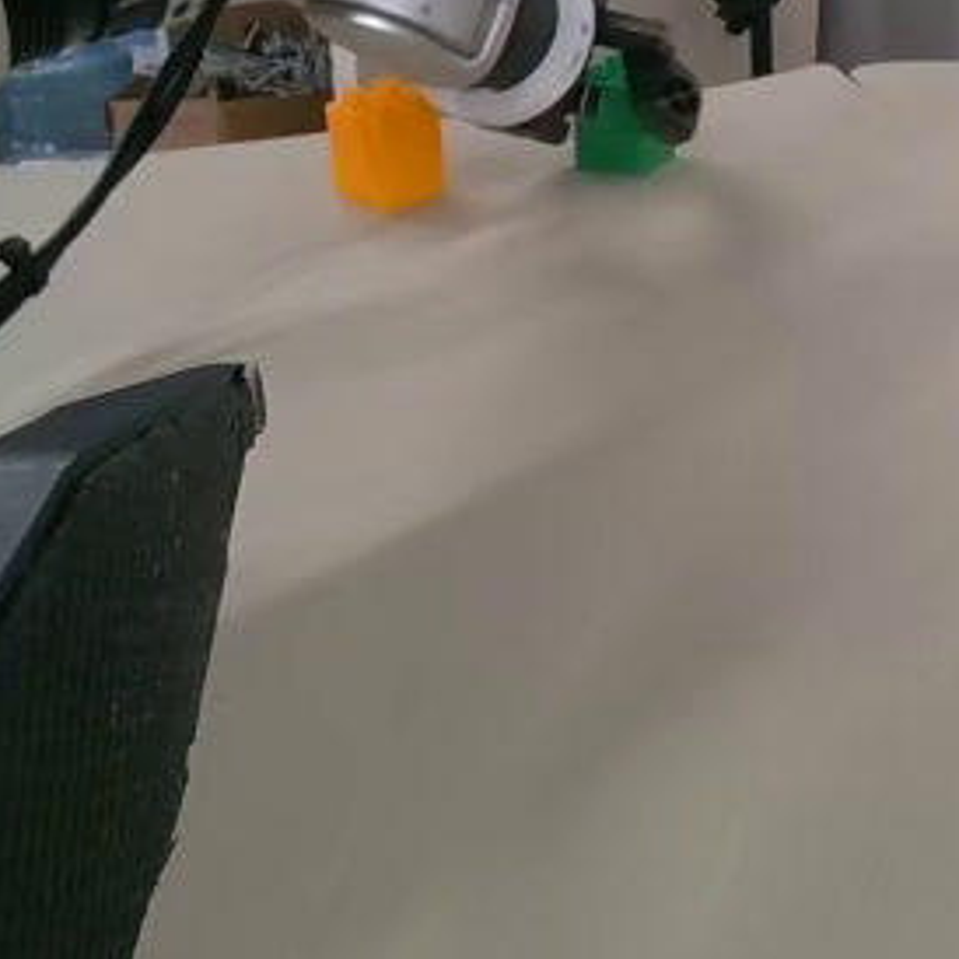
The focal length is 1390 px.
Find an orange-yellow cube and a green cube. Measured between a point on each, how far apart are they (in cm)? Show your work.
Orange-yellow cube: at (383, 148), depth: about 53.7 cm
Green cube: at (610, 124), depth: about 57.0 cm
Difference in the image plane: about 8.7 cm
Depth difference = 57.0 - 53.7 = 3.3 cm
Total distance = sqrt(difference in the image plane^2 + depth difference^2) = sqrt(8.7^2 + 3.3^2) = 9.3 cm
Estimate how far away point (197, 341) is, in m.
0.445
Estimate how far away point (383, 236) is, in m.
0.529
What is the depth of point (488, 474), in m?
0.370
